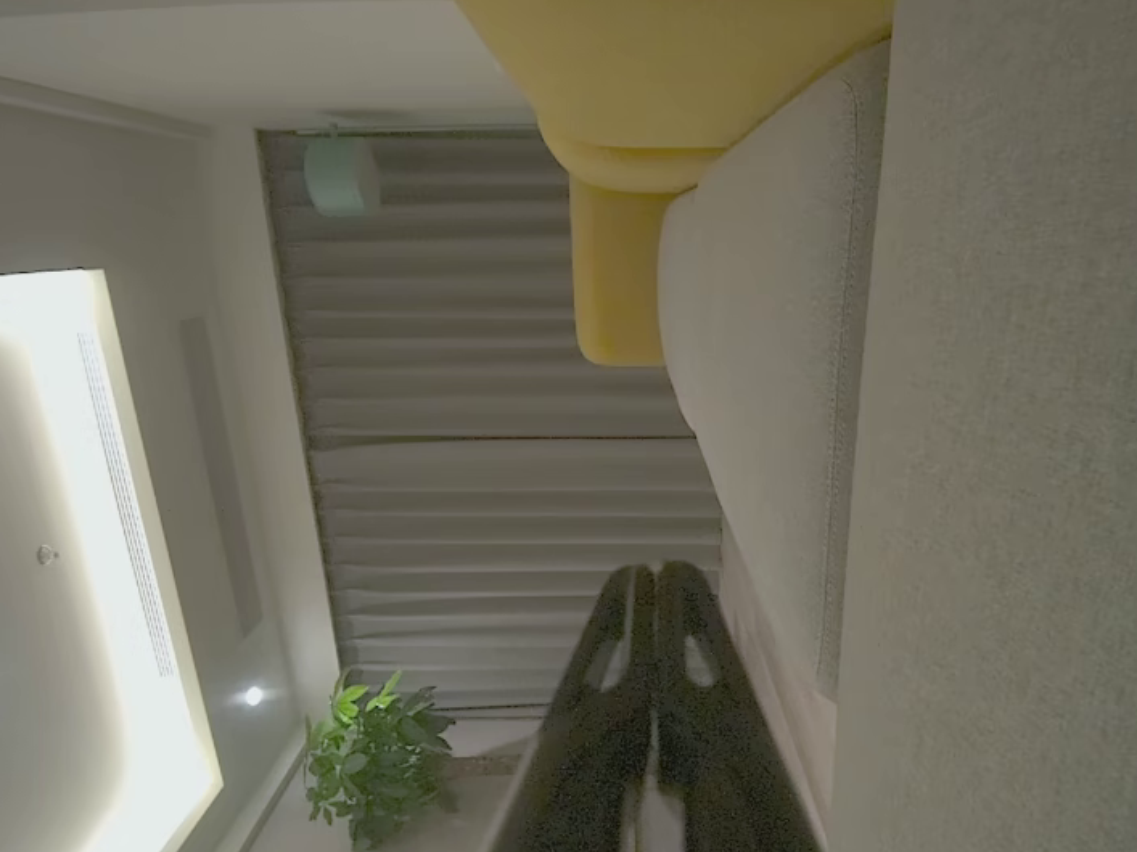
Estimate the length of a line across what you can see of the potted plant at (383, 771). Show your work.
True size ≈ 55.6 cm
Opposite edges: (310, 773), (439, 771)
Apparent size = √((439 − 310)² + (773 − 771)²) = 129 px
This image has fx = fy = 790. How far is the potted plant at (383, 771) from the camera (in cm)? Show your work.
Depth = focal length × true size ÷ apparent size = 790 × 55.6 ÷ 129 = 340.5 cm
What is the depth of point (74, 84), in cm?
237.3
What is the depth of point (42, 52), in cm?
193.3
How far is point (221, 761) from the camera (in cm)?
349.0
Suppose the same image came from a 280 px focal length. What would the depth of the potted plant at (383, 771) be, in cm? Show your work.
Depth = focal length × true size ÷ apparent size = 280 × 55.6 ÷ 129 = 120.7 cm
